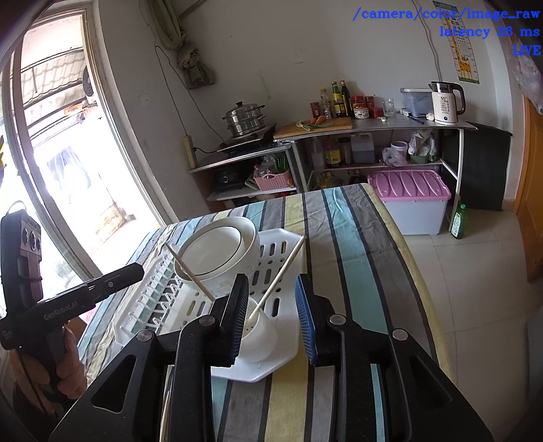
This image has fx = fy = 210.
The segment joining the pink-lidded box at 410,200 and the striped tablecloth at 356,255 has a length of 94 cm.
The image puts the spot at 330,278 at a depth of 31 cm.
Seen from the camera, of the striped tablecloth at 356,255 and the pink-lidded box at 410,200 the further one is the pink-lidded box.
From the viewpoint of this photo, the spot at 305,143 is 131 cm away.
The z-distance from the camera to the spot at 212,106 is 146 cm.
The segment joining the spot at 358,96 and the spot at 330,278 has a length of 133 cm.
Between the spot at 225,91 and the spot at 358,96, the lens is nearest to the spot at 358,96.
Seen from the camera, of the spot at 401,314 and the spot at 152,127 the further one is the spot at 152,127.
